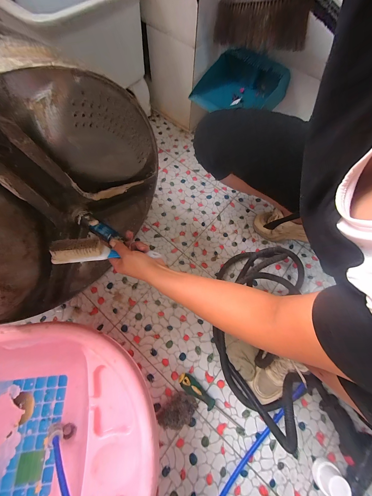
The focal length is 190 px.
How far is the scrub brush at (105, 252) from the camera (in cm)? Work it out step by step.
Edge pixels: (51, 260), (158, 253)
Actual size parallel to the image plane ≈ 20.1 cm
Size in pixels = sqrt((158 - 51)^2 + (260 - 253)^2) = 107 px
Depth = focal length * actual size / size in pixels = 190 * 20.1 / 107 = 35.7 cm
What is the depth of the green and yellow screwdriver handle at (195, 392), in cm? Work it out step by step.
Edge pixels: (180, 375), (212, 409)
Actual size parallel to the image plane ≈ 11.4 cm
Size in pixels = sqrt((212 - 180)^2 + (409 - 375)^2) = 47 px
Depth = focal length * actual size / size in pixels = 190 * 11.4 / 47 = 46.1 cm
